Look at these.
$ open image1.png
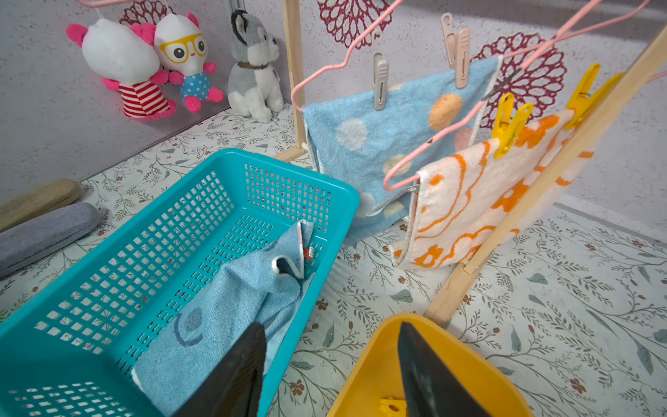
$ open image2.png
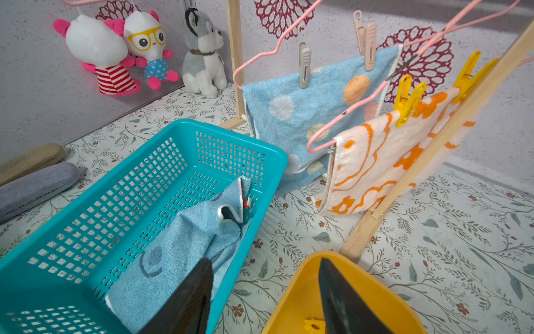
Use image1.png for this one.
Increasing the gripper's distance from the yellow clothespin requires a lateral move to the left.
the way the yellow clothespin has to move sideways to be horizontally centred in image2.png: left.
